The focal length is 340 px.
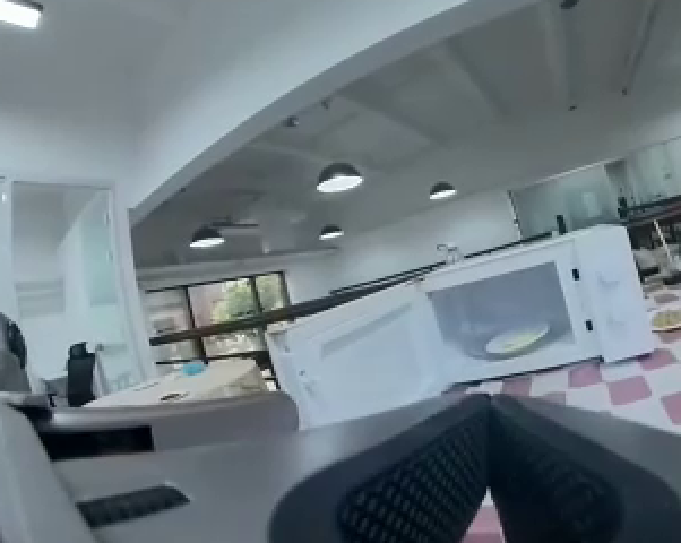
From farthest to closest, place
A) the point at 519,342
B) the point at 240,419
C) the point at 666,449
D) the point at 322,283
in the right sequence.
the point at 322,283 > the point at 519,342 > the point at 240,419 > the point at 666,449

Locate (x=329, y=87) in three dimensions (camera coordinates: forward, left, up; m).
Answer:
(1.875, 0.122, 1.047)

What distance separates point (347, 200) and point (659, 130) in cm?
458.6

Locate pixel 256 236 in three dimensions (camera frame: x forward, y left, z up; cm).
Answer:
(536.6, 125.1, 50.2)

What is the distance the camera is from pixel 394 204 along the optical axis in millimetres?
4819

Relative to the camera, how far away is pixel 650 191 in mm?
2905

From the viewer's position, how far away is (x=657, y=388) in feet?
1.080

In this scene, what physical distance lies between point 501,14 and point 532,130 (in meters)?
3.062

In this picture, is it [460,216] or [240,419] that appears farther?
[460,216]

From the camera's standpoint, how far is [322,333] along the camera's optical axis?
48.1 cm

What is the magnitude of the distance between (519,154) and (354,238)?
269.2cm

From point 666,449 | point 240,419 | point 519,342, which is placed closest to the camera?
point 666,449

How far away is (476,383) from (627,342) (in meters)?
0.317

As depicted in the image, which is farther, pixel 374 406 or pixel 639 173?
pixel 639 173

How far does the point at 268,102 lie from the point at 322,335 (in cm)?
191.0

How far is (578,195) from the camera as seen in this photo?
11.237 feet

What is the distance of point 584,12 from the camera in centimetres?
214.2

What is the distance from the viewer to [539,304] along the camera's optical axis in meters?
0.640

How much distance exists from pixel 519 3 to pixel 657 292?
4.825 ft

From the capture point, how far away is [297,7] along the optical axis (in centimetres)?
179.9

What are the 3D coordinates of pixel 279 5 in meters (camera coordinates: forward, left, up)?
(1.877, 0.510, 1.606)

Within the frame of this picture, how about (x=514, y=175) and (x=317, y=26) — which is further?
(x=514, y=175)

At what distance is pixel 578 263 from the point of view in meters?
0.507
